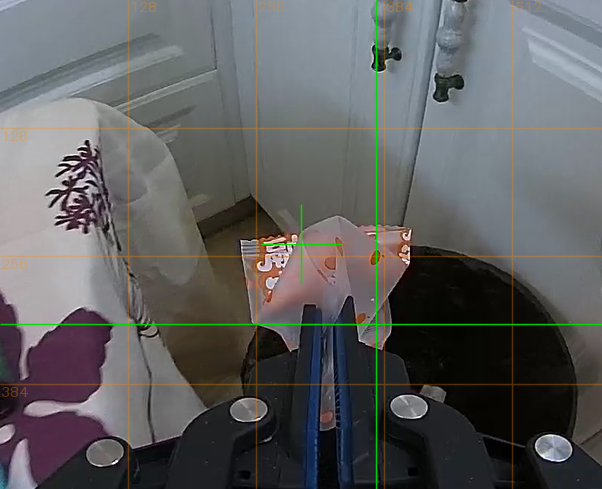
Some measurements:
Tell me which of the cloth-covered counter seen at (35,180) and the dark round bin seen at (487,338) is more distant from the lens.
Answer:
the dark round bin
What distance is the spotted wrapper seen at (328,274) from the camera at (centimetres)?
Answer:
13.2 centimetres
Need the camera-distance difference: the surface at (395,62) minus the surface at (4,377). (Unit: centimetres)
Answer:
27.2 centimetres
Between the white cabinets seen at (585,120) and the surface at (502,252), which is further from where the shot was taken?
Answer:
the surface at (502,252)
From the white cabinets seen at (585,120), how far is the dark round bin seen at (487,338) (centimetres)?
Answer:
23.6 centimetres
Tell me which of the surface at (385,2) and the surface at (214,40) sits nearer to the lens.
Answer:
the surface at (385,2)
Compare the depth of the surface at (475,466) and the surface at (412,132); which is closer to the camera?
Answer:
the surface at (475,466)
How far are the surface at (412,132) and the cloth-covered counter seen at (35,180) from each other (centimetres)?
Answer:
34.9 centimetres
